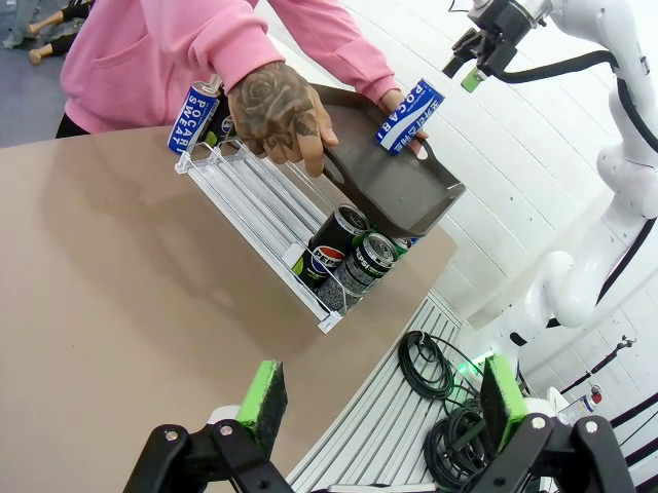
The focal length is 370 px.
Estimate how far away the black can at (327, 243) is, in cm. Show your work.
Physical span ≈ 5.2 cm
Edge pixels: (316, 233), (343, 257)
Span in pixels = √((343 − 316)² + (257 − 233)²) = 36 px
Depth = focal length × physical span / span in pixels = 370 × 5.2 / 36 = 53.4 cm
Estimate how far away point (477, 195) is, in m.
1.844
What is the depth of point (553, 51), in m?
1.406
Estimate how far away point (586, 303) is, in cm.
71.0
